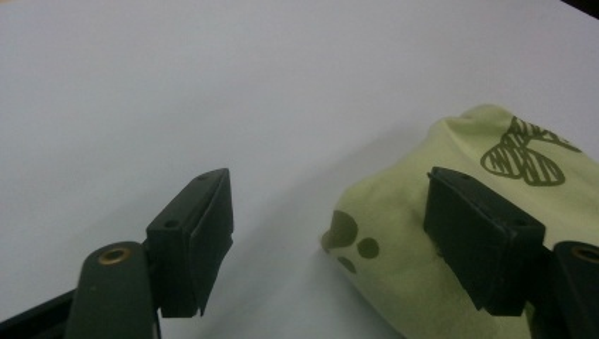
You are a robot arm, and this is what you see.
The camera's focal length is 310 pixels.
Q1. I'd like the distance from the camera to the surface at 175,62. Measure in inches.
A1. 7.3 inches.

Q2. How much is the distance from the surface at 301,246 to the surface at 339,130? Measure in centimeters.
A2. roughly 7.5 centimeters

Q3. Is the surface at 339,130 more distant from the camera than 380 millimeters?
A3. no

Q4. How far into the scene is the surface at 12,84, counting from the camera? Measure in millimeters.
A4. The depth is 156 millimeters.

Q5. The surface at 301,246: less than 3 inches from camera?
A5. no

